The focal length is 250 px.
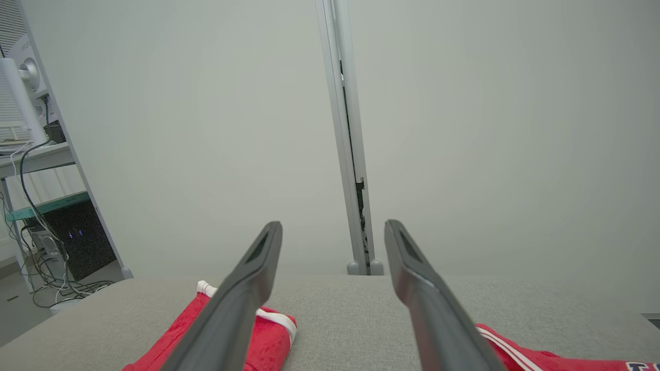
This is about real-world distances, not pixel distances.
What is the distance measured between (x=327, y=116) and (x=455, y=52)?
32.4 centimetres

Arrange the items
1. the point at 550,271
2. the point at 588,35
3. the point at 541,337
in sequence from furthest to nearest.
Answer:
the point at 550,271, the point at 588,35, the point at 541,337

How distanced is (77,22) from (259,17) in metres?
0.617

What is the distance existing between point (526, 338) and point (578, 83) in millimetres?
551

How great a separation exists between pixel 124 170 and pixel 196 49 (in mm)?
506

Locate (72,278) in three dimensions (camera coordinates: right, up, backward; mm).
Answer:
(-1325, -369, -1263)

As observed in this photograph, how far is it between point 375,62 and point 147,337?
714 mm

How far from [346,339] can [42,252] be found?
1.696 m

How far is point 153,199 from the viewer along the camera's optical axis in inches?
34.70

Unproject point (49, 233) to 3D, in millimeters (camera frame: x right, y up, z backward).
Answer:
(-1372, -127, -1189)

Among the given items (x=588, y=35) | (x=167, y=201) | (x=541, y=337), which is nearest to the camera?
(x=541, y=337)

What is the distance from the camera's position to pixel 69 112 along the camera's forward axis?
849mm

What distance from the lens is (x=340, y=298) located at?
16.49 inches

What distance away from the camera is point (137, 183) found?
876 mm

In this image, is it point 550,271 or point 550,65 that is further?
point 550,271

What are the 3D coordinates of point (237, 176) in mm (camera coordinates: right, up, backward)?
(-279, 94, -776)

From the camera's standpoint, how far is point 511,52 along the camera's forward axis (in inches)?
20.53

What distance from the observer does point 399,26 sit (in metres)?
0.564

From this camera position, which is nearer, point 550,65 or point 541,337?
point 541,337

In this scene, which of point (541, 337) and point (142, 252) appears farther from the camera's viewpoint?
point (142, 252)

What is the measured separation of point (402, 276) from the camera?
3.26 inches

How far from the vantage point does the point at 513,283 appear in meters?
0.404

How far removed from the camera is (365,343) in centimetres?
31.8
